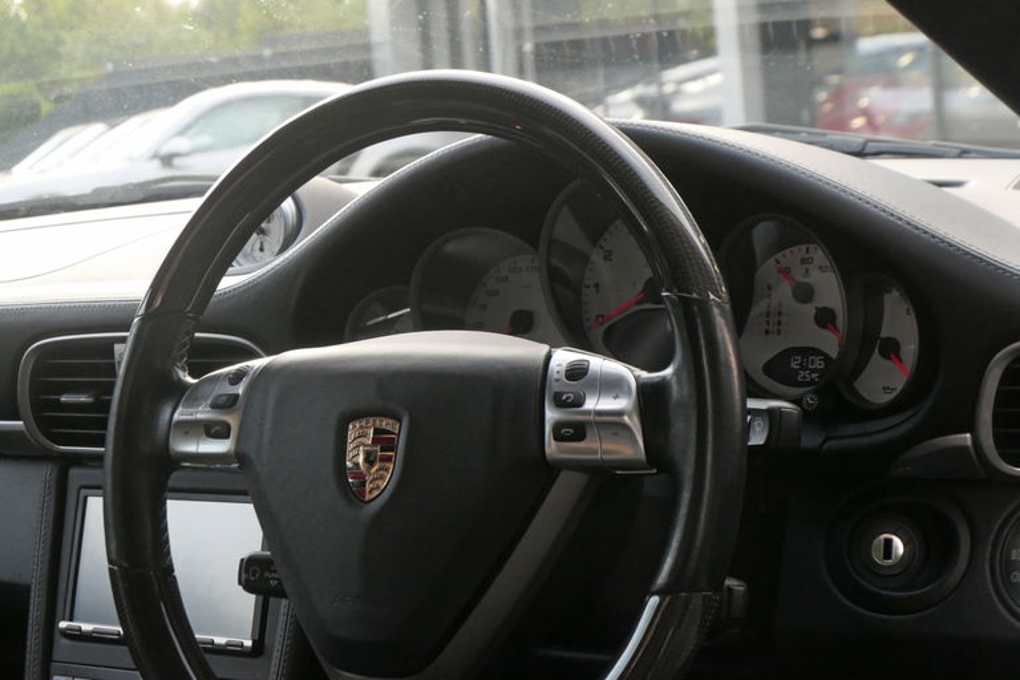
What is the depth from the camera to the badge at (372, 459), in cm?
99.0
